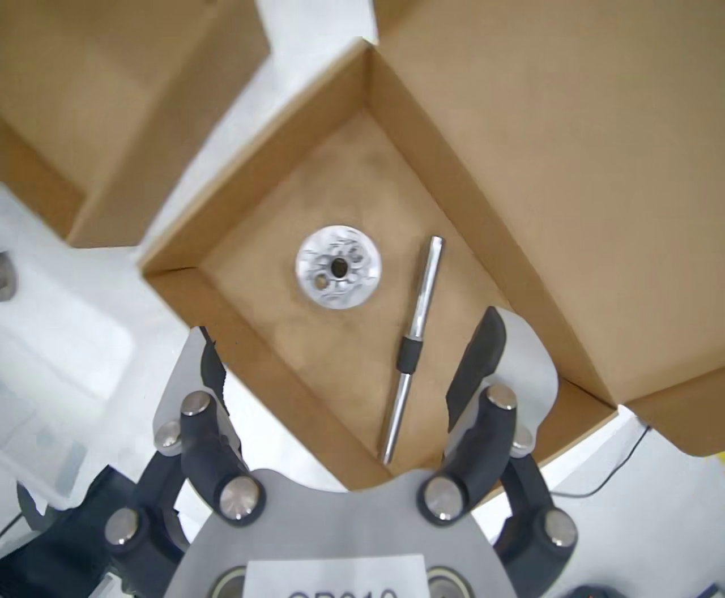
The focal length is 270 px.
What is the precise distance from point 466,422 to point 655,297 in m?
0.183

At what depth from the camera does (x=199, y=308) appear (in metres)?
0.220

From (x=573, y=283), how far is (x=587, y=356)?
6.0 centimetres

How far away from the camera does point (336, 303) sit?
7.60 inches

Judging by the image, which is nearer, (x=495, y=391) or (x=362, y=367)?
(x=495, y=391)

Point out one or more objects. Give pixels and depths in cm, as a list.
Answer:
- round perforated disc [338, 265]: 18.7 cm
- slim metal rod [413, 345]: 24.3 cm

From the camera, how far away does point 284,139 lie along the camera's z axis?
0.175 meters

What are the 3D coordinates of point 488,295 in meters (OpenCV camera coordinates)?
(0.120, 0.003, 0.251)

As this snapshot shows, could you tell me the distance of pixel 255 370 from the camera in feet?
0.740

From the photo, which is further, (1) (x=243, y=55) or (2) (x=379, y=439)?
(2) (x=379, y=439)

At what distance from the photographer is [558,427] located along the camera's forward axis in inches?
8.82

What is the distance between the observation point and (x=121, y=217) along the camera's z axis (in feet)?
0.663

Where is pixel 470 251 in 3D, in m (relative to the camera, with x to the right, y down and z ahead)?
(0.101, -0.037, 0.244)

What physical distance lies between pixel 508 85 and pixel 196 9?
10.14 inches

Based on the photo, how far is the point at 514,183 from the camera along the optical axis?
0.161m

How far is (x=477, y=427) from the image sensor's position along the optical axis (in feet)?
0.225

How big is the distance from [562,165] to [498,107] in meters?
0.050

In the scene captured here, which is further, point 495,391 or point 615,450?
point 615,450
